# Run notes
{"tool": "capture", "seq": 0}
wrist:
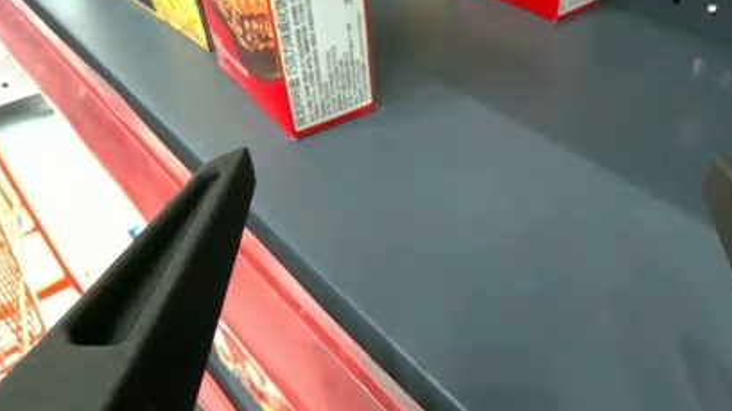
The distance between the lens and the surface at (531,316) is 222 millimeters.
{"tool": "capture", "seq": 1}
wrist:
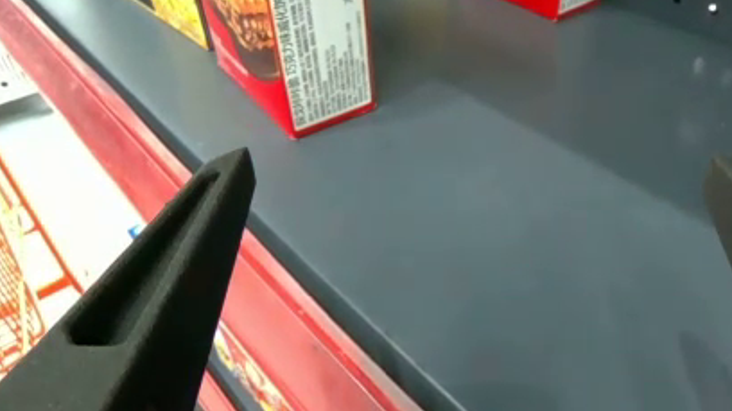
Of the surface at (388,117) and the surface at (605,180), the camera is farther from the surface at (388,117).
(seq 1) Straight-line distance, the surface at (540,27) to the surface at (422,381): 267 millimeters.
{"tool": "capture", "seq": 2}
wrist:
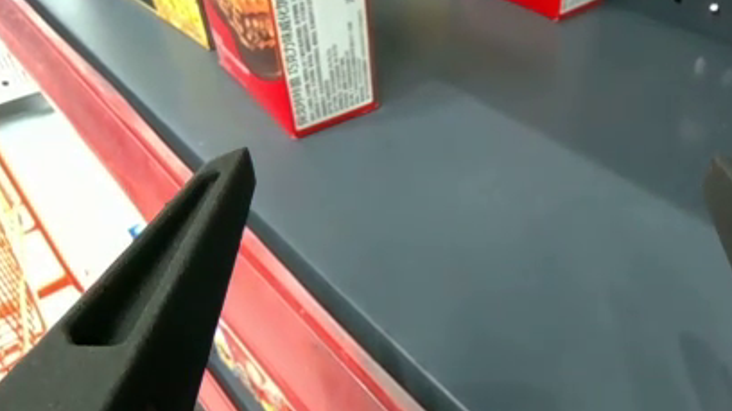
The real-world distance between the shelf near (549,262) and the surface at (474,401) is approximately 70 millimeters.
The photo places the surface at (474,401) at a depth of 199 millimeters.
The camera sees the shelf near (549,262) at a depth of 238 millimeters.
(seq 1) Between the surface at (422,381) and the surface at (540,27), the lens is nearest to the surface at (422,381).
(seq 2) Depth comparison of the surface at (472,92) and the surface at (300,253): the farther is the surface at (472,92).
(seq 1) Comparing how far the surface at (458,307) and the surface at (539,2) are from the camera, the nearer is the surface at (458,307).
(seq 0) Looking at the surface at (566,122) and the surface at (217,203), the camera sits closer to the surface at (217,203).
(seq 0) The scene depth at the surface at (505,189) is 272 millimeters.
